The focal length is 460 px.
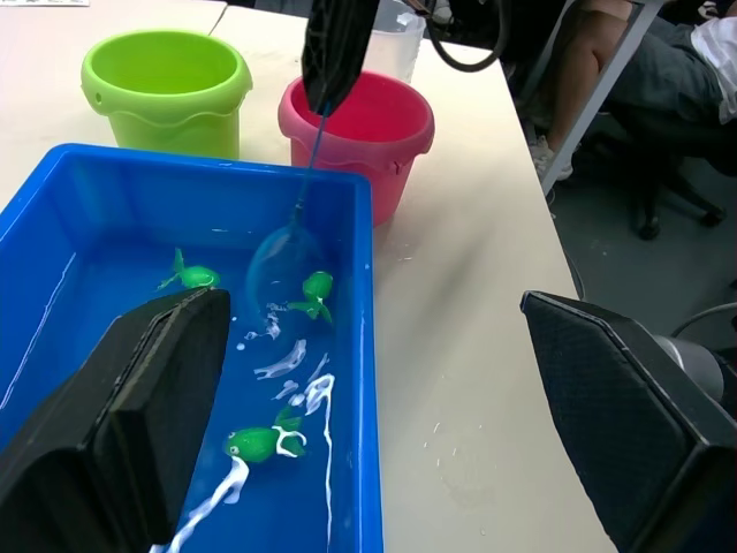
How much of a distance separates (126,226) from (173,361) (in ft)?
0.87

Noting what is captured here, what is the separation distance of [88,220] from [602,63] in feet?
3.77

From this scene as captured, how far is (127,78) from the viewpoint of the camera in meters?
0.35

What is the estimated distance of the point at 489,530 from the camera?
233 millimetres

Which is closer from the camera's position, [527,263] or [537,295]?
[537,295]

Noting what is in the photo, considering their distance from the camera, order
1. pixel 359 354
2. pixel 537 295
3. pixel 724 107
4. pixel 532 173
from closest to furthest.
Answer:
pixel 537 295 → pixel 359 354 → pixel 532 173 → pixel 724 107

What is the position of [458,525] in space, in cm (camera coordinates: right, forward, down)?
(4.7, 23.2, 12.7)

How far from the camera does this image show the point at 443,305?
333mm

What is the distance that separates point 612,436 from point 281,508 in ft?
0.59

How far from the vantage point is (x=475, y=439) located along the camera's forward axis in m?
0.27

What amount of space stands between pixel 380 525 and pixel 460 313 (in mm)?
190

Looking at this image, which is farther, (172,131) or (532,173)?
(532,173)

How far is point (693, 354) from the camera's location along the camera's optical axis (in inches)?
13.76

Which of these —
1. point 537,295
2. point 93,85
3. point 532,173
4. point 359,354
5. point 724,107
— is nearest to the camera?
point 537,295

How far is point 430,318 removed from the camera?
322 mm

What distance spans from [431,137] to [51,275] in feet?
0.84

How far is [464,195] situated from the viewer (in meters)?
0.43

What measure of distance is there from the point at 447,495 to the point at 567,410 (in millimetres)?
183

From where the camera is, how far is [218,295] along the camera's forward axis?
0.09 meters

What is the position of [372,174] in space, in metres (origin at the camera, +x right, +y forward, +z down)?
(0.003, 0.309, -0.072)

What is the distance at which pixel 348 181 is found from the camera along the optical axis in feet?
0.92

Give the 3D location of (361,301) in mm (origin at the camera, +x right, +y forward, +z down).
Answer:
(-3, 224, 11)

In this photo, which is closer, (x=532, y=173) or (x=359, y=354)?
(x=359, y=354)
